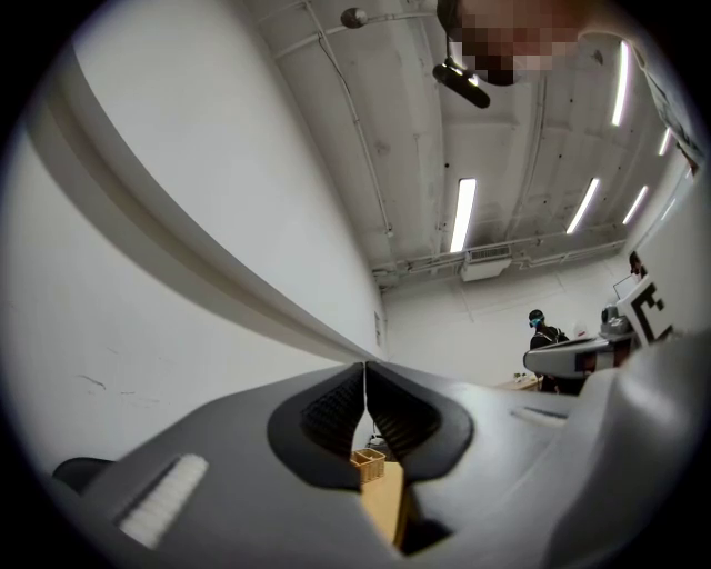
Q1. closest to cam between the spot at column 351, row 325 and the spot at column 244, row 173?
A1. The spot at column 244, row 173.

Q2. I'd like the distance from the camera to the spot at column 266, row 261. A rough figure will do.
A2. 25 inches.

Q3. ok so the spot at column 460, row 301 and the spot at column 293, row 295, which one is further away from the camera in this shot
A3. The spot at column 460, row 301.

